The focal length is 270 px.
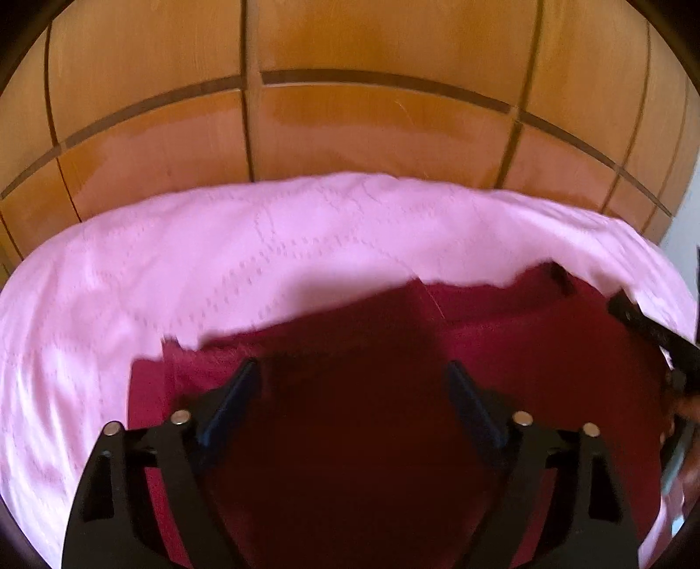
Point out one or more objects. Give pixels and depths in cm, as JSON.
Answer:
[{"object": "pink bedspread", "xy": [218, 263], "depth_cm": 20.0}, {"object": "wooden panelled wardrobe", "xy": [350, 110], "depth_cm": 28.0}, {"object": "dark red garment", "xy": [350, 437], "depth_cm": 10.7}]

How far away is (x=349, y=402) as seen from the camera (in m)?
0.12

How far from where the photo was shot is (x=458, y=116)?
0.29m

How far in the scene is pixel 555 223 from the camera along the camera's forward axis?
287 millimetres

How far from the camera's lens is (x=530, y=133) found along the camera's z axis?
0.30 meters

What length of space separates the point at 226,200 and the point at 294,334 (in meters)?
0.19

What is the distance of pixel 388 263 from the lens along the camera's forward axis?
8.27 inches

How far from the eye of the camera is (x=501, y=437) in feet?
0.20

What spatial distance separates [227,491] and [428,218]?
0.26 metres

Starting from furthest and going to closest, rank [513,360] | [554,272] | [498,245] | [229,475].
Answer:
[498,245], [554,272], [513,360], [229,475]

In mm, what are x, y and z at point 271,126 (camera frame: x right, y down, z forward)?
(-99, -211, 284)

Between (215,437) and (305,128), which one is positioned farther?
(305,128)

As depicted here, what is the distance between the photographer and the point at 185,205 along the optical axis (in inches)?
9.69

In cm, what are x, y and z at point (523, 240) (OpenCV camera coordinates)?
(19.1, -5.7, 24.6)

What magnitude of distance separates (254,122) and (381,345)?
309 mm

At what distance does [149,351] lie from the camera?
0.461 feet

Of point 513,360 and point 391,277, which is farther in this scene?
point 391,277

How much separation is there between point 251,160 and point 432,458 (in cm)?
36.9
